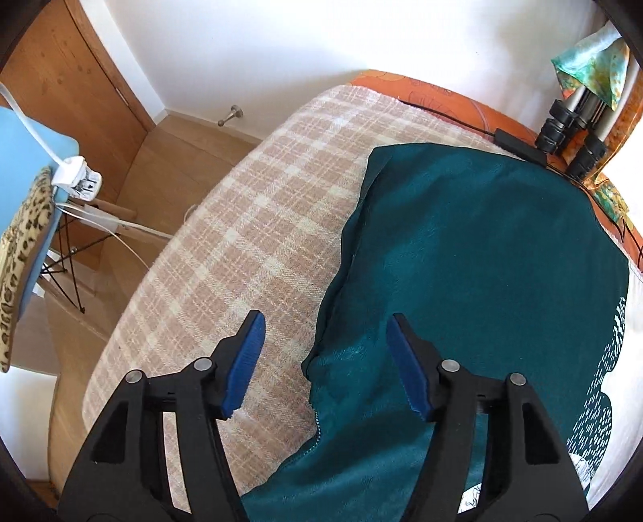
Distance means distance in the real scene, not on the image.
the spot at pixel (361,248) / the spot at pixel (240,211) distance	0.109 m
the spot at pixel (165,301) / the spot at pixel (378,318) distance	0.171 m
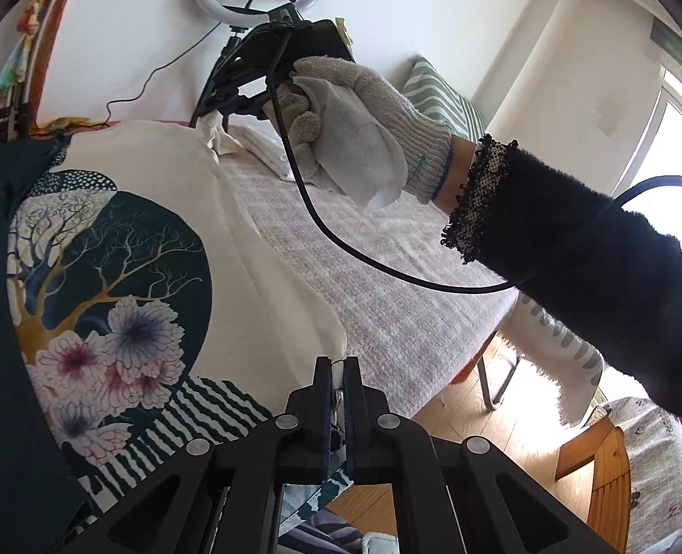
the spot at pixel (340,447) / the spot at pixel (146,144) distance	0.443 m
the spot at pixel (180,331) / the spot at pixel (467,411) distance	0.836 m
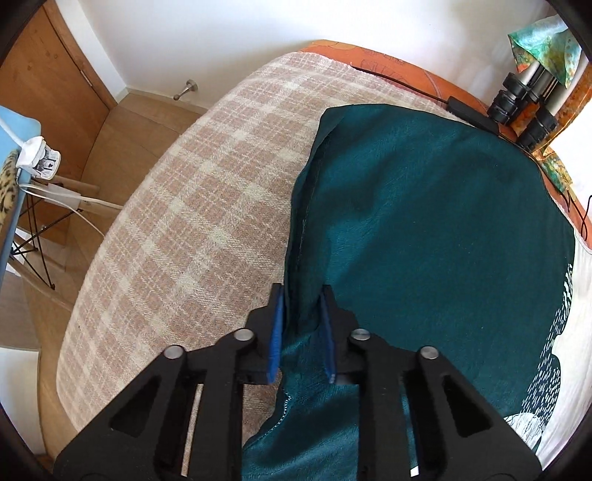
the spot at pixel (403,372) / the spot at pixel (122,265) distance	0.196 m
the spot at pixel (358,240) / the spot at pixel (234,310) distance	0.083 m
